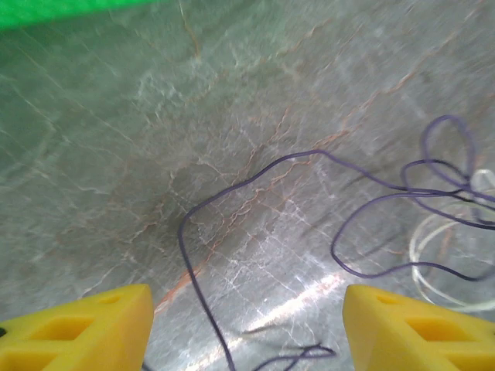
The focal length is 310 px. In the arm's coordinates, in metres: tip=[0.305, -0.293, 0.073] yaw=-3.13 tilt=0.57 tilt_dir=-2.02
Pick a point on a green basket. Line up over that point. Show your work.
Green basket: pixel (18, 13)
Spot straight below the gripper: (215, 262)
Gap right in the image: about -0.081 m
Gap up in the image: about 0.105 m
Image right, in the arm's axes = (cos(yaw), sin(yaw)) = (cos(-3.13), sin(-3.13)) = (-1.000, -0.012)
Image up, in the arm's axes = (-sin(yaw), cos(yaw)) = (0.012, -1.000)
Move = gap right * image right + gap up * image up = -0.081 * (-1.000, -0.012) + 0.105 * (0.012, -1.000) = (0.082, -0.104) m
Target = tip + move = (0.305, -0.293) + (0.082, -0.104) = (0.387, -0.397) m
Length of the move = sqrt(0.082^2 + (-0.104)^2) = 0.132 m
Lined up already (within 0.02 m)? 0.132 >= 0.02, so no
